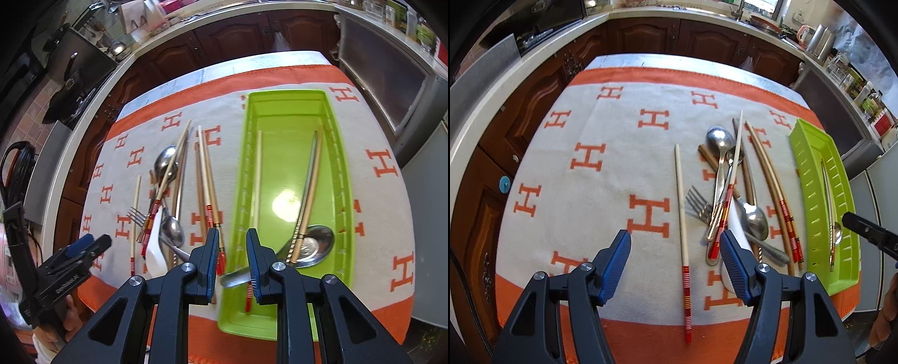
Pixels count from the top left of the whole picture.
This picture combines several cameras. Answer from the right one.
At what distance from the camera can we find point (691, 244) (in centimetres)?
17.7

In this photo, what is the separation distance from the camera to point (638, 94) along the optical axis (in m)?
0.270

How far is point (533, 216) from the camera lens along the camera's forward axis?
16.5 centimetres

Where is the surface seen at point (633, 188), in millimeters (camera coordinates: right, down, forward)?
(-46, -1, 196)

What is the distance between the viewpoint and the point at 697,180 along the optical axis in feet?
0.685

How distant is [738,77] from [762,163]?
0.929 feet

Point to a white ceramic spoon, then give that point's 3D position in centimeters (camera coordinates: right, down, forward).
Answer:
[735,224], at (7.0, 3.8, 17.9)

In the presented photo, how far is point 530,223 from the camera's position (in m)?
0.160

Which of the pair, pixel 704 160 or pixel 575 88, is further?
pixel 575 88

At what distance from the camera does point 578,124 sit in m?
0.230

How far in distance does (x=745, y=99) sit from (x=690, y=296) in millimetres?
360

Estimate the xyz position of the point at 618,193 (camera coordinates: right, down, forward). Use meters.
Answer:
(-0.063, 0.004, 0.191)

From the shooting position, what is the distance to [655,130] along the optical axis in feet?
0.775

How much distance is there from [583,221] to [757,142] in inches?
10.68

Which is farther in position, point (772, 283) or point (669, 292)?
point (669, 292)

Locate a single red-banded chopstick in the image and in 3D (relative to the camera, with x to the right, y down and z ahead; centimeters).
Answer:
[683,218], at (1.1, 3.2, 18.6)

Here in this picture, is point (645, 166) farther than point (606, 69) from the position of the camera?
No

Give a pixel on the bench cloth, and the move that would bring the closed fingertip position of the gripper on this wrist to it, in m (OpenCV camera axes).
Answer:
[590,196], offset (-0.097, -0.027, 0.056)

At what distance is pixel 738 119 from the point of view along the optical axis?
0.887ft

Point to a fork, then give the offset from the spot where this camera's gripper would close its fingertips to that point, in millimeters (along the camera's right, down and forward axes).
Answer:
(698, 207), offset (29, -14, 64)

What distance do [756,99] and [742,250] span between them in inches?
13.90
